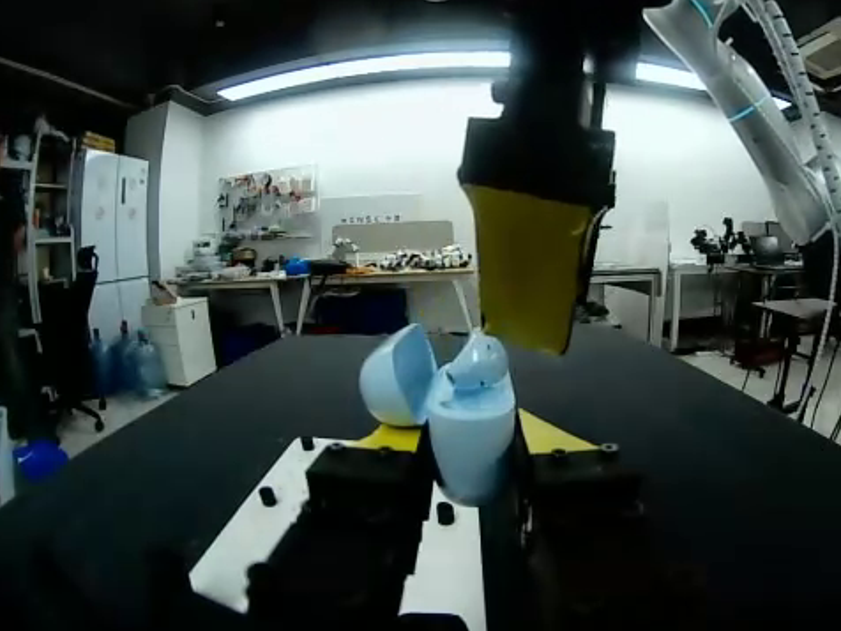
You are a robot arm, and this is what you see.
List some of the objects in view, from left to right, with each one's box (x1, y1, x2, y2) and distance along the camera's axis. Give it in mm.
1. white drawer cabinet: [141, 297, 216, 387], 1981 mm
2. tool pegboard: [216, 164, 320, 240], 3054 mm
3. white board: [320, 193, 422, 232], 3119 mm

